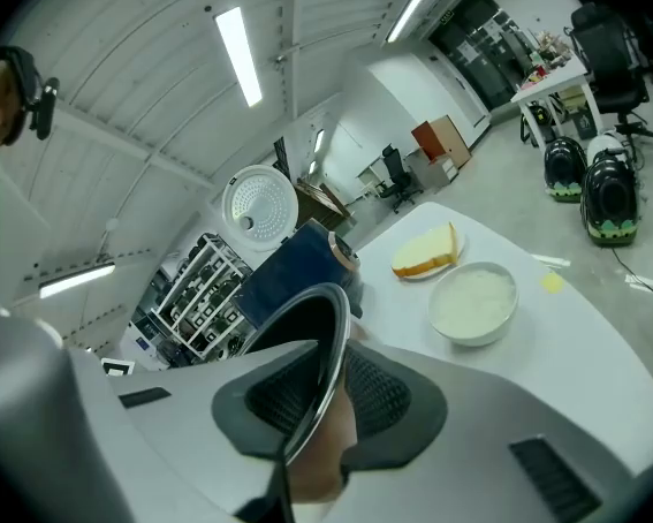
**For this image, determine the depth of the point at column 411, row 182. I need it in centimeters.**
280.5 cm from the camera.

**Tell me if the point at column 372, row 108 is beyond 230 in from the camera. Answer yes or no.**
no

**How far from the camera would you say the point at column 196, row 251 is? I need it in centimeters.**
I'd say 265.0 cm.

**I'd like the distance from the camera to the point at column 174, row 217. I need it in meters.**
Estimated at 2.699 m.

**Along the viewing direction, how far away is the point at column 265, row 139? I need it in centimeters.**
I'd say 274.9 cm.

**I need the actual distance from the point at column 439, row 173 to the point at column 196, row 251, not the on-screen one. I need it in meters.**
Straight line: 4.203 m.

